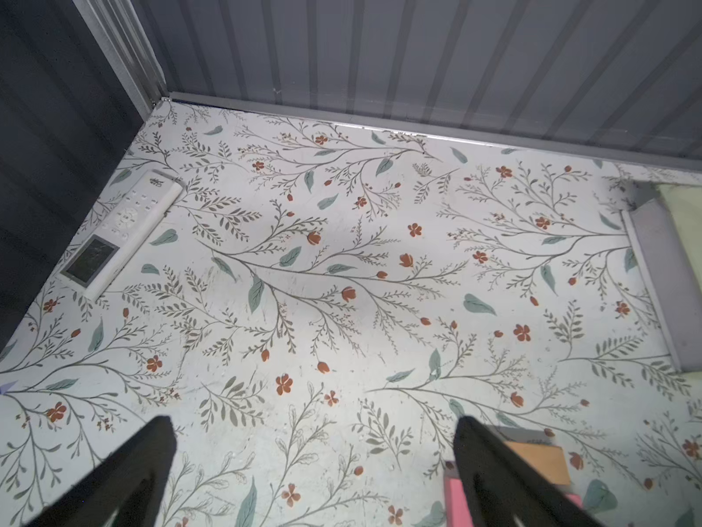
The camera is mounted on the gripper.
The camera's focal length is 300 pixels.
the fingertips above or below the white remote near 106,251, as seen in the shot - below
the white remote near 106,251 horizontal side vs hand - left
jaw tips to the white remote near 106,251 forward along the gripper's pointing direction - 22.9 cm
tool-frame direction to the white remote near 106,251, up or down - down
